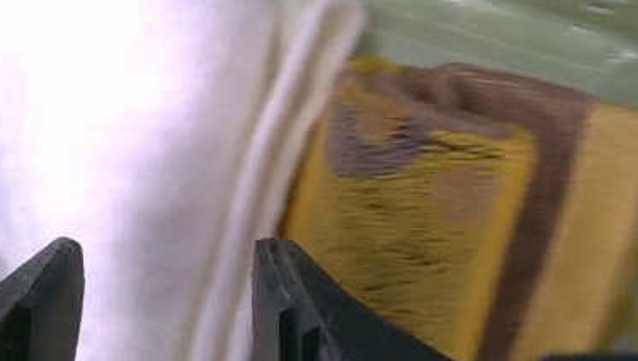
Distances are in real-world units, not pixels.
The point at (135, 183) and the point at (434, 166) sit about 71 millimeters from each other.
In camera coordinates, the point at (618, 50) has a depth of 204 millimeters.
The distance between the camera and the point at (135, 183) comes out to 179 millimeters.
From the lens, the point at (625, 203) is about 173 millimeters away.
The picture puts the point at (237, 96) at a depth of 181 millimeters.
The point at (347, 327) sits 95 millimeters from the camera.
